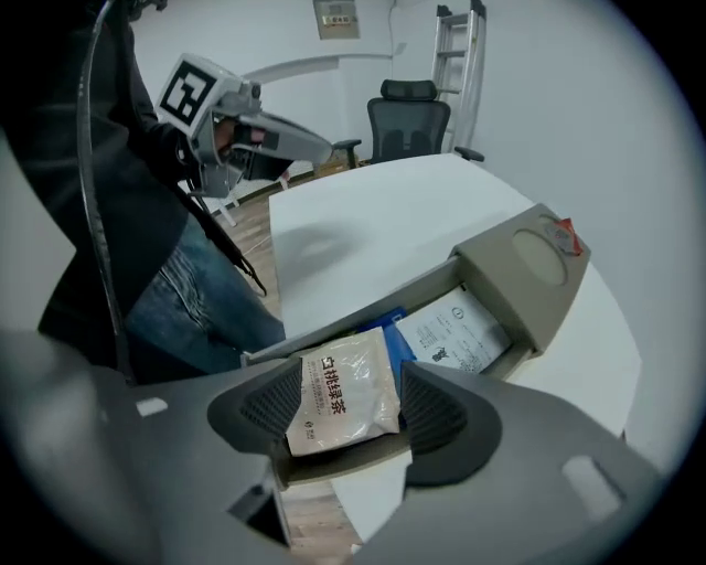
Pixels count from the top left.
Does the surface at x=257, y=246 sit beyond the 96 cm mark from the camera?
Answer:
yes
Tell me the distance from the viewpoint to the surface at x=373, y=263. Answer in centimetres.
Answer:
approx. 22.3 cm
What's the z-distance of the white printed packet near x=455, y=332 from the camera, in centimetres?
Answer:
approx. 14.0 cm
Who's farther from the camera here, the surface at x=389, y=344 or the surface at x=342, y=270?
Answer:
the surface at x=342, y=270
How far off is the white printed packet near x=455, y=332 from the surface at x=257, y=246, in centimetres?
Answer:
approx. 170.9 cm
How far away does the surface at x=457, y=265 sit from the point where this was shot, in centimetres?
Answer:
approx. 15.0 cm
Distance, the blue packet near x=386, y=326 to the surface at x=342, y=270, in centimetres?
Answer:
approx. 9.8 cm
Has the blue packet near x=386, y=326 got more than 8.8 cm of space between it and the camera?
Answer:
yes
